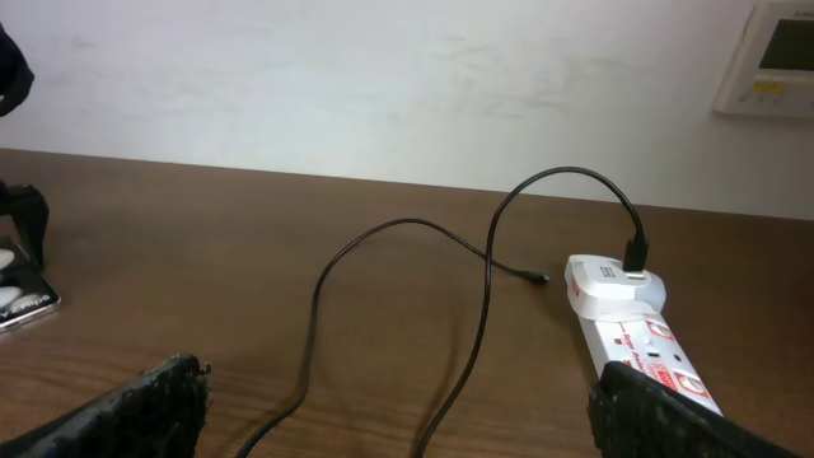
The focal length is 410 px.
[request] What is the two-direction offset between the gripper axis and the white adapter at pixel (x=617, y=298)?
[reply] Right 17.0 cm; down 11.7 cm.
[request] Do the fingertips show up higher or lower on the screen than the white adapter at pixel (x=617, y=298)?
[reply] Lower.
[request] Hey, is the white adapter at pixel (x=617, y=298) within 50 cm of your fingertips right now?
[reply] Yes.
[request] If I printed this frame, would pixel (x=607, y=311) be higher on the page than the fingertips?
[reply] Yes.
